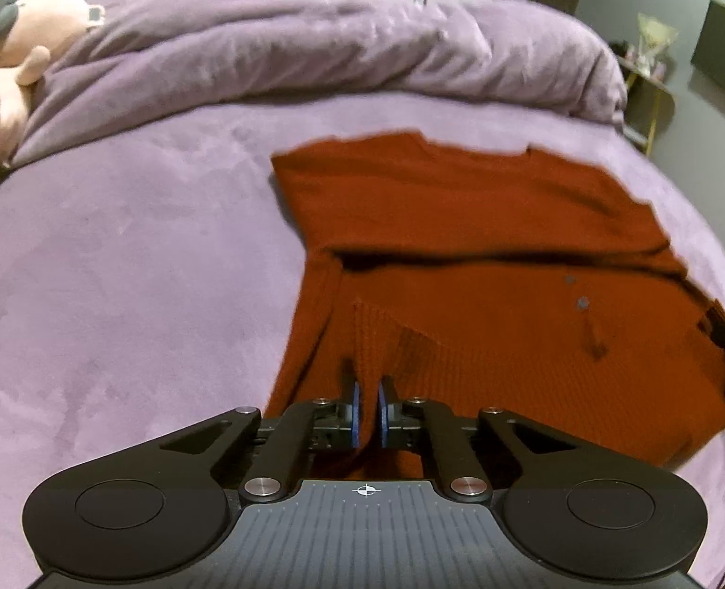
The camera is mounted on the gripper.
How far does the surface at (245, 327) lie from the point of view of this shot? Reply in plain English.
The surface at (245, 327) appears at a camera distance of 220 millimetres.
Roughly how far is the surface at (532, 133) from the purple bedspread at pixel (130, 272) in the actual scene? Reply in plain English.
The surface at (532, 133) and the purple bedspread at pixel (130, 272) sit about 592 millimetres from each other.
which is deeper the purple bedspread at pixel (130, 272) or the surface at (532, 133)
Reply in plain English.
Out of the purple bedspread at pixel (130, 272) and the surface at (532, 133), the one further from the camera is the surface at (532, 133).
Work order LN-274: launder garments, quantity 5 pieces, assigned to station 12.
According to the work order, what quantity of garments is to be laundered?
The work order specifies a quantity of 5 pieces.
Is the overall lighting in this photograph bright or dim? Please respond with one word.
Dim
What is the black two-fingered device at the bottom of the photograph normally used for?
Grasping and holding objects
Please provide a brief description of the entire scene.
A rust-coloured garment lies partly folded on a soft purple surface, with a rolled or bunched section of purple fabric behind it. A black and grey two-fingered gripper extends from the bottom of the view, with its fingers over the garment. Part of a plush toy is visible in the upper left corner, and a small shelf stands in the upper right background.
